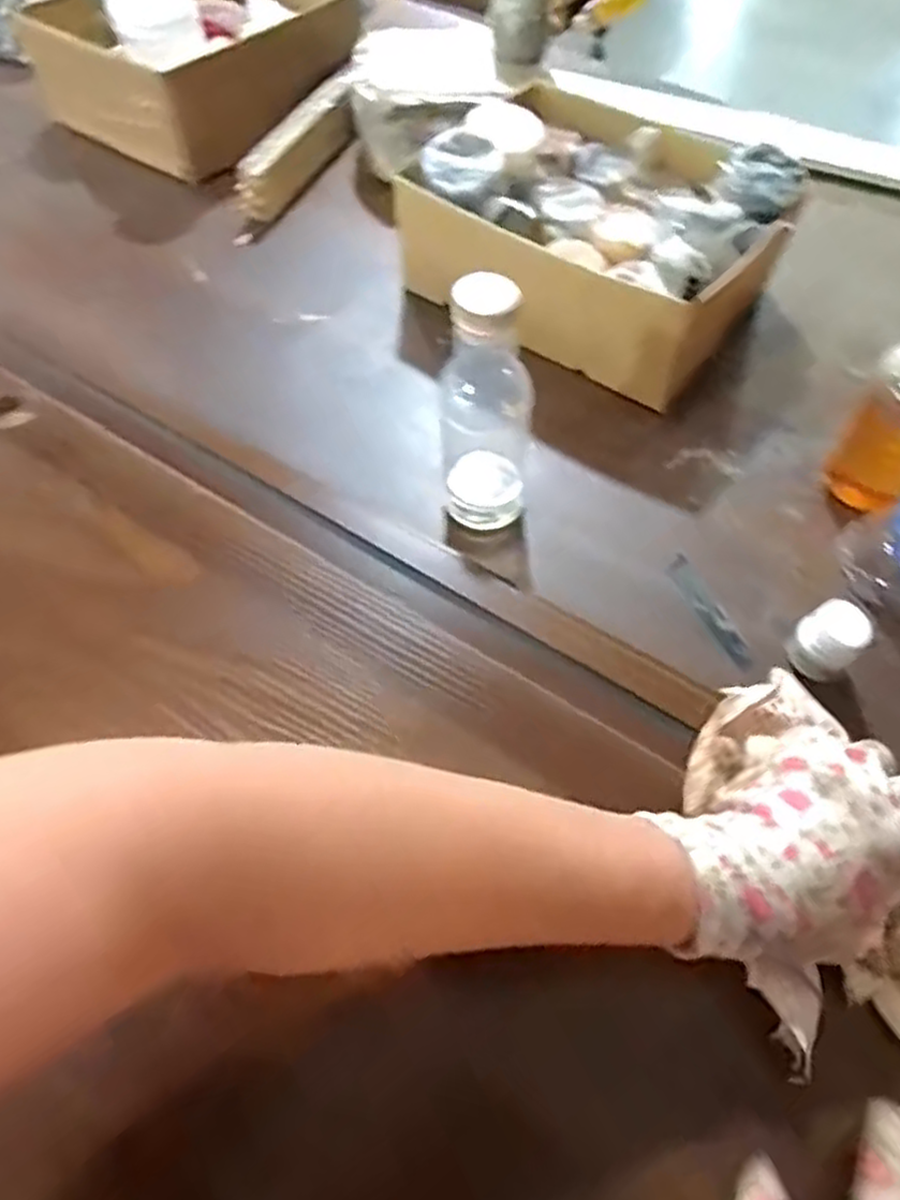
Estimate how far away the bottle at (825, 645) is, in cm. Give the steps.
Edge pixels: (860, 607), (797, 673)
Physical span ~ 6.5 cm
Apparent span = sqrt((860 - 797)**2 + (673 - 607)**2) = 91 px
Focal length ~ 760 px
Depth = focal length * physical span / apparent span = 760 * 6.5 / 91 = 54.3 cm
